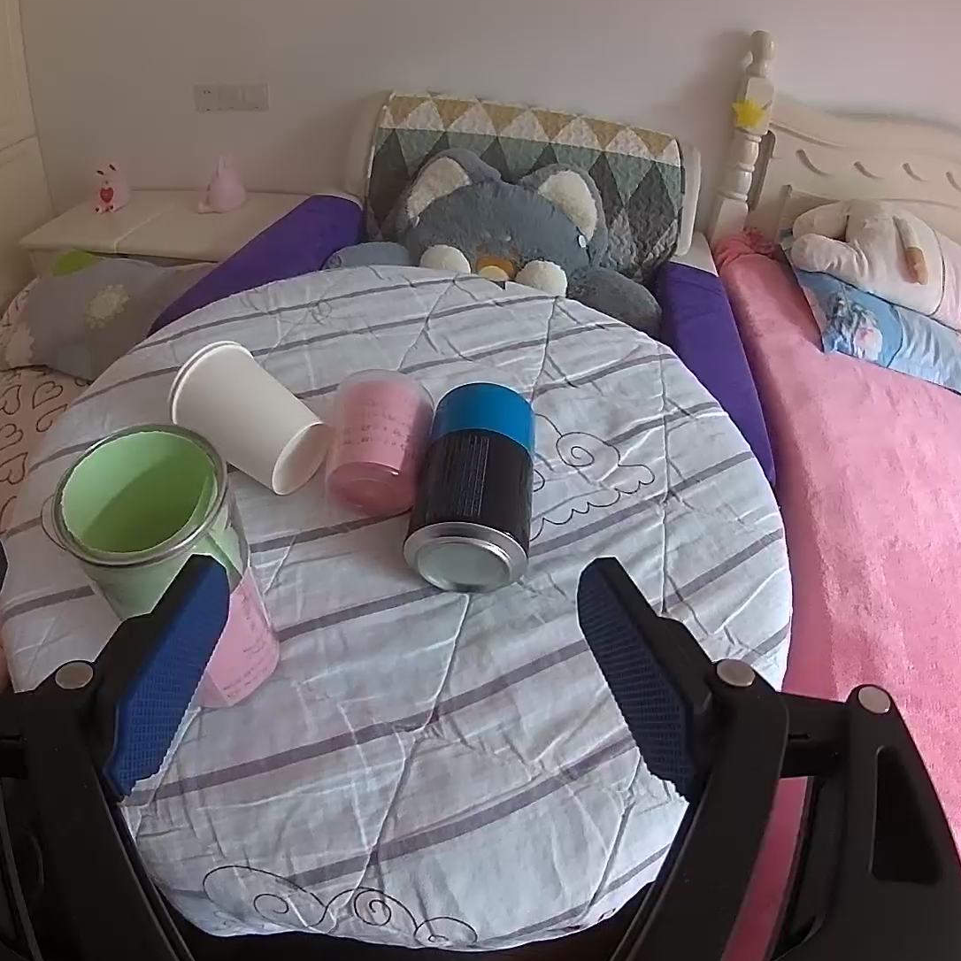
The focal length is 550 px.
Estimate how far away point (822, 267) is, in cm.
81.8
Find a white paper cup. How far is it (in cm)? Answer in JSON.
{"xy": [226, 397], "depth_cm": 32.7}
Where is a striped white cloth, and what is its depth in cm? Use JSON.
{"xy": [433, 773], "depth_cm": 21.5}
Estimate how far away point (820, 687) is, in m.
0.38
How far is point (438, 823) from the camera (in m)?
0.20
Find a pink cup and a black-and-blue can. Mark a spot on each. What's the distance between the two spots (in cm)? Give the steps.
Pink cup: pixel (383, 413), depth ~ 32.2 cm
Black-and-blue can: pixel (466, 537), depth ~ 26.0 cm
Difference across the image ~ 7.4 cm
Depth difference = 32.2 - 26.0 = 6.2 cm
Total distance = sqrt(difference across the image**2 + depth difference**2) = sqrt(7.4**2 + 6.2**2) = 9.7 cm
